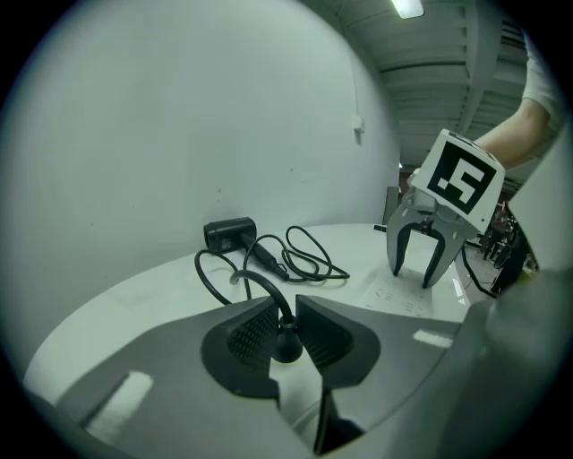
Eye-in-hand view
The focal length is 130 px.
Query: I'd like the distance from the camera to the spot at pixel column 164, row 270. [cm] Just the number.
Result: 20.9
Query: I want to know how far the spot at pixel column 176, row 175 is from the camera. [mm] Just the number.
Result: 244
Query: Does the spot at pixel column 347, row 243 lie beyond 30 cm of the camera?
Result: yep
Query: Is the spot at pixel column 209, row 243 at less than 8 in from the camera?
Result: nope
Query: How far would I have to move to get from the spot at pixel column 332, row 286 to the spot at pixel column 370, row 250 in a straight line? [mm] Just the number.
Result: 211
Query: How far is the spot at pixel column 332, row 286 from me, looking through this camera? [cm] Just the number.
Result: 20.7
